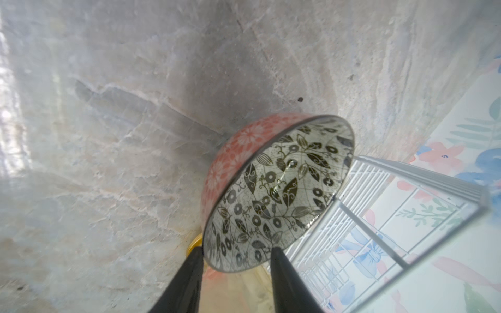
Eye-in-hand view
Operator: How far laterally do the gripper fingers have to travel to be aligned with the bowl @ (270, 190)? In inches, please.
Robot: right 1.3 inches
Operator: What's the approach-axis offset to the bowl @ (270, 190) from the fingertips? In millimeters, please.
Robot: about 73 millimeters
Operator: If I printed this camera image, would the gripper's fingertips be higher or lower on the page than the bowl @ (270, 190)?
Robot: lower
